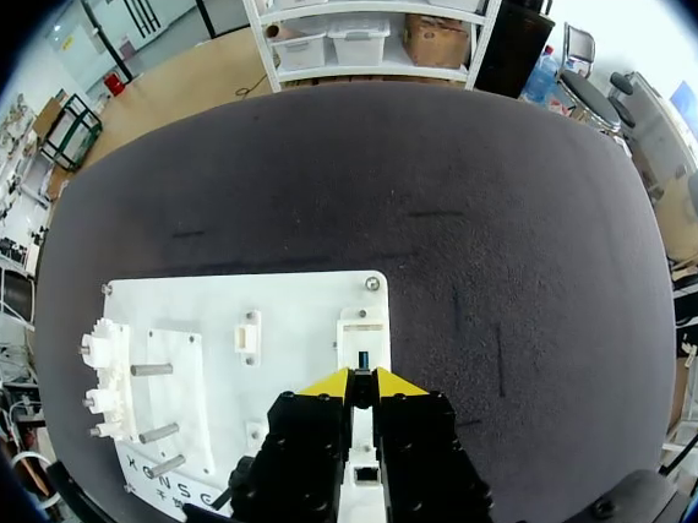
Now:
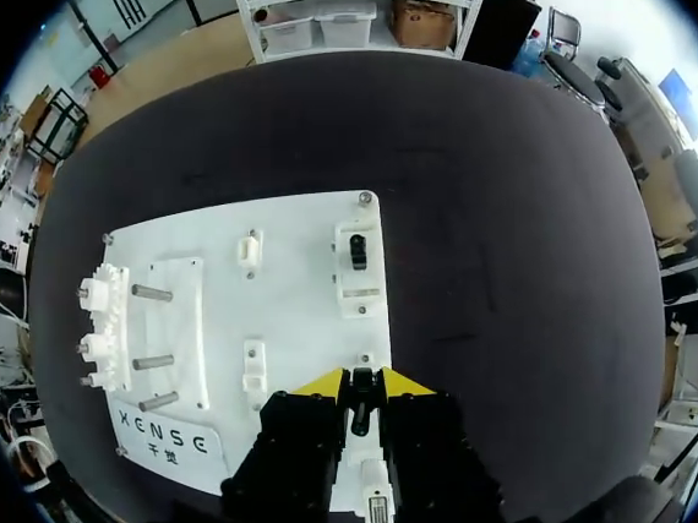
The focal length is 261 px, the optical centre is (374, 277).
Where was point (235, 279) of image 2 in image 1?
[235, 363]
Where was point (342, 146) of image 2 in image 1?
[347, 211]
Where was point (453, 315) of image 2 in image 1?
[461, 404]
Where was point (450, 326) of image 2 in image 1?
[457, 414]
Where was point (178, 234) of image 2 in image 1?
[175, 302]
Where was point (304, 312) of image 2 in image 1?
hidden
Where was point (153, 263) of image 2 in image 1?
[152, 330]
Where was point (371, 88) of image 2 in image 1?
[381, 134]
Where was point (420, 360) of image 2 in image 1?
hidden
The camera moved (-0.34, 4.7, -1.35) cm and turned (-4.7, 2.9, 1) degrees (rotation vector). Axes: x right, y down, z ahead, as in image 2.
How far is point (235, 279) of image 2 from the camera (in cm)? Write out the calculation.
Match in image 1: (235, 363)
Lens distortion: too large to triangulate
Depth ≈ 17.1 cm
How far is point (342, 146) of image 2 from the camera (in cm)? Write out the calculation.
Match in image 1: (347, 211)
Lens distortion: too large to triangulate
Depth ≈ 20.4 cm
